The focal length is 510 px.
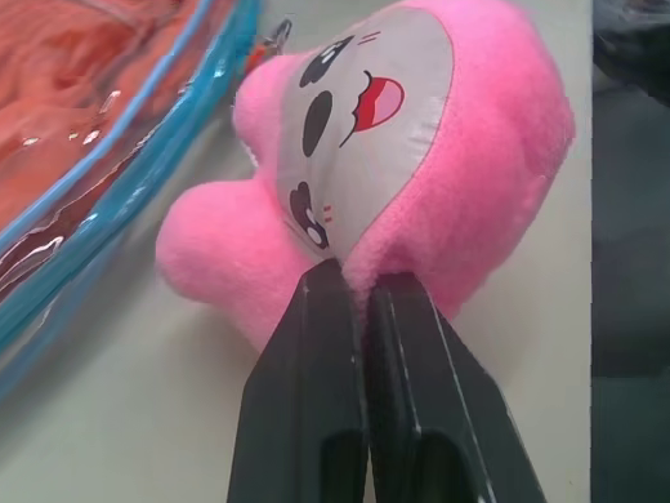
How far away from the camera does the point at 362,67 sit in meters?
0.10

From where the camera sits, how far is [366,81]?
10.0 centimetres

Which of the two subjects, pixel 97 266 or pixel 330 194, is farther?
pixel 97 266

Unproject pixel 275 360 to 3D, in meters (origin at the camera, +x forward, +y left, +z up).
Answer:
(0.067, 0.008, -0.014)

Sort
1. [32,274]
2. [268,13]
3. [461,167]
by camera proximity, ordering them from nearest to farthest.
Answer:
[461,167], [32,274], [268,13]

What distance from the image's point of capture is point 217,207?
0.403 feet

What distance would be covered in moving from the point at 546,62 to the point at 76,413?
14.2cm

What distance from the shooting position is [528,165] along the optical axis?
0.10 meters

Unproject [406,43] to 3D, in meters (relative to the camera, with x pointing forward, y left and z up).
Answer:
(0.099, -0.014, 0.041)

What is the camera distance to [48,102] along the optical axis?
0.519 ft

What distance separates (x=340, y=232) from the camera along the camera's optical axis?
9.0cm

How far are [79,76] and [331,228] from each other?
12.2 cm

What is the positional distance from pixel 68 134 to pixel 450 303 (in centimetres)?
12.3

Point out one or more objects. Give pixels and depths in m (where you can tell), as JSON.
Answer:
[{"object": "pink plush charm", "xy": [420, 151], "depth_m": 0.083}, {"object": "tabletop", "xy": [99, 449]}]

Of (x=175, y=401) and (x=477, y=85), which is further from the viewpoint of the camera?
(x=175, y=401)

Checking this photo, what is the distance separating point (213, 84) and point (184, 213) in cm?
6.5

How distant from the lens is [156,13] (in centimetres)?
18.3

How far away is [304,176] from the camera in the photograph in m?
0.11
